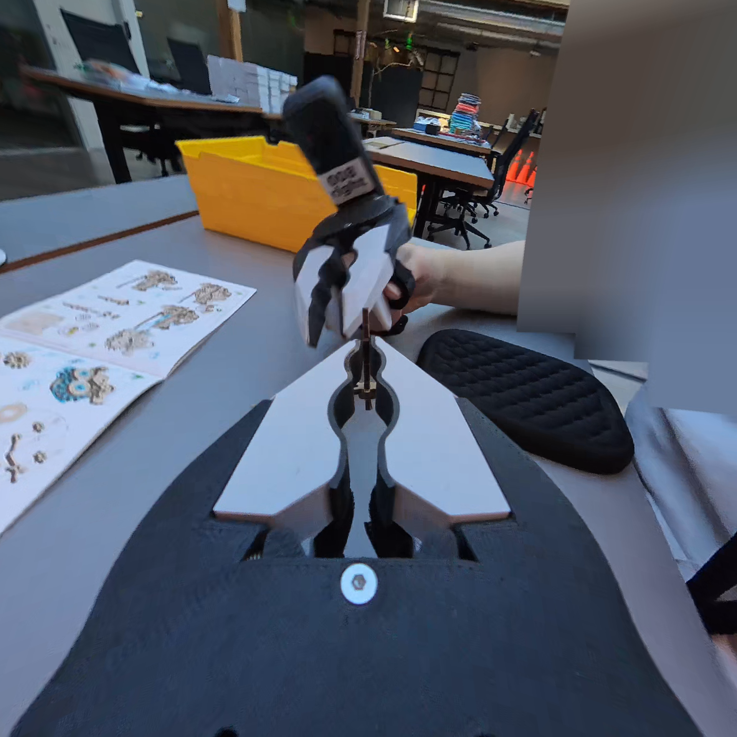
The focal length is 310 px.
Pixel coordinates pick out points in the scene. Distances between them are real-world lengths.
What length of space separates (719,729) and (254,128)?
11.066 feet

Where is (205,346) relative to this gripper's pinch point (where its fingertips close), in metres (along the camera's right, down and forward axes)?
(-0.139, -0.004, 0.112)

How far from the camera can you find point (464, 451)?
7.8 centimetres

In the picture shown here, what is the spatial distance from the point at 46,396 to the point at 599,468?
38.0 cm

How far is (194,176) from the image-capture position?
40.0 cm

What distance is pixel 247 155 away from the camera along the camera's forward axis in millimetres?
518

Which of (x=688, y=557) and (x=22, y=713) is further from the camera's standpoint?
(x=688, y=557)

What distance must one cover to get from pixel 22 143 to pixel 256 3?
400.3 cm

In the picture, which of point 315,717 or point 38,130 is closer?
point 315,717

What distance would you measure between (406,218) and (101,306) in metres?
0.277

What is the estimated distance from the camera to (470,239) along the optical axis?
10.532 feet

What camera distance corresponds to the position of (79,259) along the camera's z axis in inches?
12.99

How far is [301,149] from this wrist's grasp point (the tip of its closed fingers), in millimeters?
177

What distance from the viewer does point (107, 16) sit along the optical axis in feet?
11.054

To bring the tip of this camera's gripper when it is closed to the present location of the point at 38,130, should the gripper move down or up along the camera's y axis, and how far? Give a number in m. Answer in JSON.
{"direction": "up", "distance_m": 2.601}

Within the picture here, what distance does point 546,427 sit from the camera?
0.775 ft

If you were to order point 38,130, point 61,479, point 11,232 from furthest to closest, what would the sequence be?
1. point 38,130
2. point 11,232
3. point 61,479

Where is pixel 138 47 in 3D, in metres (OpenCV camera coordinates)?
(-2.738, -3.820, 3.678)

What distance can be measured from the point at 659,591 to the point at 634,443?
0.103m

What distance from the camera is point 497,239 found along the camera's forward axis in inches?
129.65

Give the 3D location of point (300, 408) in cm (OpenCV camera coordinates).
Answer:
(-2.0, 1.2, 9.2)

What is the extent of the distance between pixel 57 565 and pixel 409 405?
176 millimetres

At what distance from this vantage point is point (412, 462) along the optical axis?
2.96 inches

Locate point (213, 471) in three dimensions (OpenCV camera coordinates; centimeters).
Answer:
(-3.7, 2.5, 7.3)

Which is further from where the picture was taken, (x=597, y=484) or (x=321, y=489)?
(x=597, y=484)

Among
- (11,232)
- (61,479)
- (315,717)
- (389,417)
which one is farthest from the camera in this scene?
(11,232)

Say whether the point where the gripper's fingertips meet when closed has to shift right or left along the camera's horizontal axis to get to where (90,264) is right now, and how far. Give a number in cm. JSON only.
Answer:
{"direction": "left", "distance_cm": 29.5}
